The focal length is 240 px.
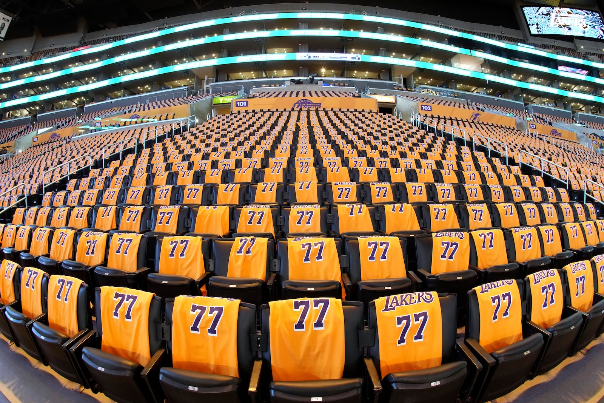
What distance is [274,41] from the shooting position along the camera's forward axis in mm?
23250

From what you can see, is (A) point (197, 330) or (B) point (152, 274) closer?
(A) point (197, 330)

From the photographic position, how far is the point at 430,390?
1.14 metres

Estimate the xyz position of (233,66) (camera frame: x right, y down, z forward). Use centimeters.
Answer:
(-647, -1273, 2298)

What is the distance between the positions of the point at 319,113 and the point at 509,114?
1568 cm

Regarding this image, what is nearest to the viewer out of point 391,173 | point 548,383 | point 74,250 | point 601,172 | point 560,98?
point 548,383

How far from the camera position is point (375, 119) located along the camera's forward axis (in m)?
12.2

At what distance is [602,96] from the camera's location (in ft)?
86.4

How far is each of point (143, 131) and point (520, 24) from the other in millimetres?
40663

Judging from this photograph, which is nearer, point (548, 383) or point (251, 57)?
point (548, 383)

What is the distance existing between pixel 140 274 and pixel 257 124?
32.2 feet

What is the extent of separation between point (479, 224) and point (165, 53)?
1183 inches

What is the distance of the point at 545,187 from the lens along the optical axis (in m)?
5.25

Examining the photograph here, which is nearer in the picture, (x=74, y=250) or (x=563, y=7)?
(x=74, y=250)

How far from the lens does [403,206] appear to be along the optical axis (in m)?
3.13

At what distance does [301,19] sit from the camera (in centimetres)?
2297

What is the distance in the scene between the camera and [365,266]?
2146mm

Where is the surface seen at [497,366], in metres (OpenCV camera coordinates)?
(1.03, 0.87, 1.28)

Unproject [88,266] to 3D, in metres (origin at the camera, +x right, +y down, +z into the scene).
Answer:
(-2.02, 0.62, 2.29)

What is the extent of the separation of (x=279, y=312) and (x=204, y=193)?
3195 mm

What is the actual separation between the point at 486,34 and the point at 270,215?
36.1 metres

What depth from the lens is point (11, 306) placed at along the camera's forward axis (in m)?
2.05

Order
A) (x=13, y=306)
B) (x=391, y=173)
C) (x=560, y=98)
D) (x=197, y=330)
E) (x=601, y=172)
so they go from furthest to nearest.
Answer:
(x=560, y=98) → (x=601, y=172) → (x=391, y=173) → (x=13, y=306) → (x=197, y=330)
